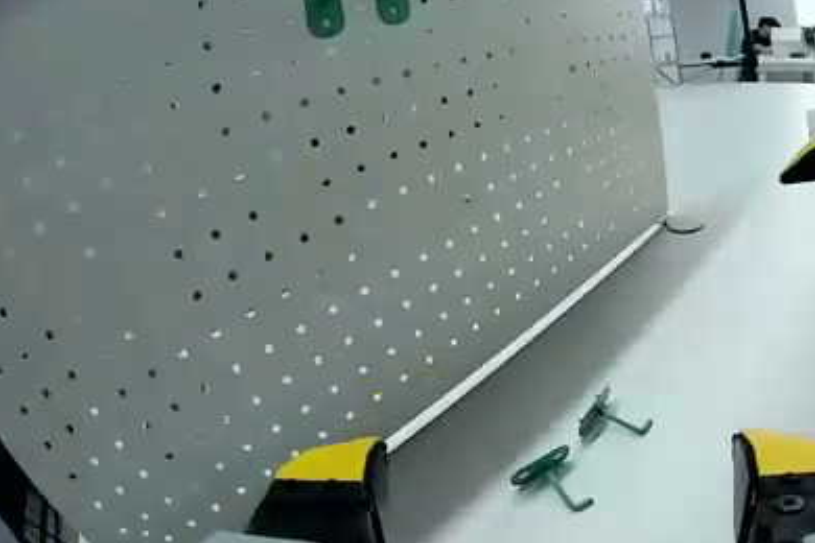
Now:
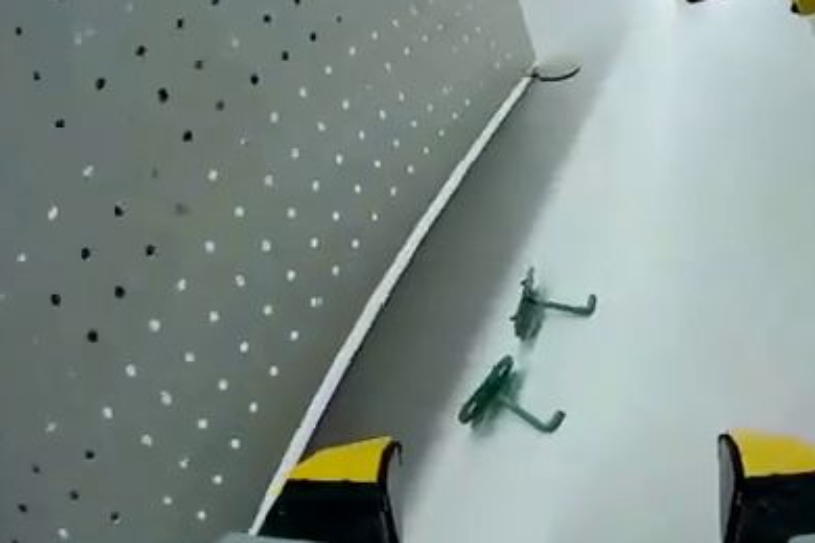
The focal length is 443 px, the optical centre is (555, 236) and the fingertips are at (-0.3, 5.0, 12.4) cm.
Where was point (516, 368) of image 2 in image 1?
[570, 458]
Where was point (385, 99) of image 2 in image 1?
[530, 220]
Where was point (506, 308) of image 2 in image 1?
[578, 411]
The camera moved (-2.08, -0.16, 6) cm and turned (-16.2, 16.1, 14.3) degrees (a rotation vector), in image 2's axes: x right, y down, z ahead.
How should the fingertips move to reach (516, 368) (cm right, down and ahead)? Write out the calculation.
Match in image 1: (570, 458)
Lens distortion: too large to triangulate
Depth by eye: about 24.0 cm
Right of the camera: about -2.2 cm
Down from the camera: about 7.4 cm
Offset = (right, down, depth) - fingertips = (-2.2, 7.4, 24.0) - (-0.3, 5.0, 12.4) = (-1.9, 2.4, 11.6) cm
Between the fingers? no
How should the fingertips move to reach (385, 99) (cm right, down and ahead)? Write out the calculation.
Match in image 1: (530, 220)
Lens distortion: too large to triangulate
Depth by eye: about 29.0 cm
Right of the camera: about -12.2 cm
Down from the camera: about -9.8 cm
Offset = (right, down, depth) - fingertips = (-12.2, -9.8, 29.0) - (-0.3, 5.0, 12.4) = (-11.9, -14.8, 16.6) cm
Between the fingers? no
